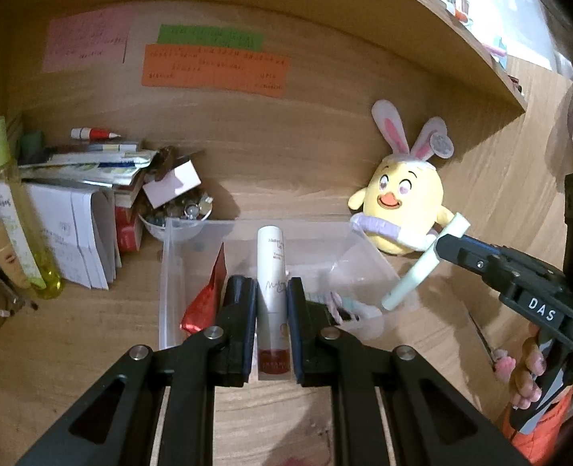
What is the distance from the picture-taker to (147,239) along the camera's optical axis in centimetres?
32.6

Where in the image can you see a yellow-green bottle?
(20, 213)

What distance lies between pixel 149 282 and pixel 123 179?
5.34 inches

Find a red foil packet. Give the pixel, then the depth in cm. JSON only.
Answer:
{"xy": [205, 305], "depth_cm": 20.4}

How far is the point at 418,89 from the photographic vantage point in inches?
14.95

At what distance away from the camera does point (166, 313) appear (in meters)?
0.17

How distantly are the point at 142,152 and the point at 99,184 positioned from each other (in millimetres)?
78

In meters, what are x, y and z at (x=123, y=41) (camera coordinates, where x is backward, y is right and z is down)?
(-0.197, -0.215, -0.255)

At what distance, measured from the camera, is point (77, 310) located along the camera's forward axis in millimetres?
200

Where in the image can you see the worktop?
(73,349)

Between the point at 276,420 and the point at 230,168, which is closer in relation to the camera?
the point at 276,420

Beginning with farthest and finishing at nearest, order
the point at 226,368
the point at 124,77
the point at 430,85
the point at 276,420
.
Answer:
the point at 430,85 → the point at 124,77 → the point at 276,420 → the point at 226,368

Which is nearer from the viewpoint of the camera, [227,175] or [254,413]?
[254,413]

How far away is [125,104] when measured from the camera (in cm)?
25.5

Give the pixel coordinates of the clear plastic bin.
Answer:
[169, 285]

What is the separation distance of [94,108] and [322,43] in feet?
1.16

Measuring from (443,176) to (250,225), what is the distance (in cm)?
38.6

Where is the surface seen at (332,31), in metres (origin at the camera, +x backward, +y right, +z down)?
(-0.281, 0.077, -0.308)

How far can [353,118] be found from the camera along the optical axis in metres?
0.39

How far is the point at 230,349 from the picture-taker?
0.246 feet

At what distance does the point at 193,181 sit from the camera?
0.966 ft
